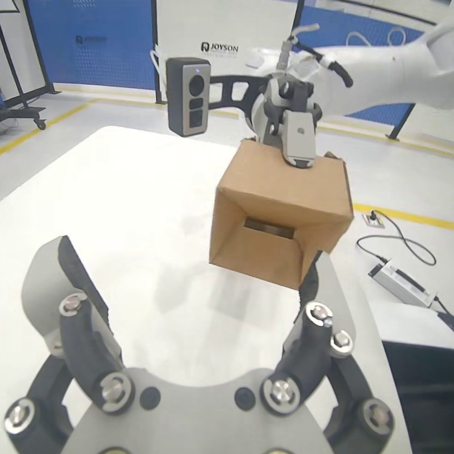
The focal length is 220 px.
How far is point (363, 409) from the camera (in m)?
0.060
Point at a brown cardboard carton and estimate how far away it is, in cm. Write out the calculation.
Position in the image: (277, 213)
Endpoints: (214, 205), (348, 227)
Size in pixels = √((348 - 214)² + (227 - 205)²) = 136 px
Real size ≈ 8.2 cm
Distance from the camera = focal length · real size / size in pixels = 220 · 8.2 / 136 = 13.3 cm
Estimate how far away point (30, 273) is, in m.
0.084
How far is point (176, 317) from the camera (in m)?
0.259
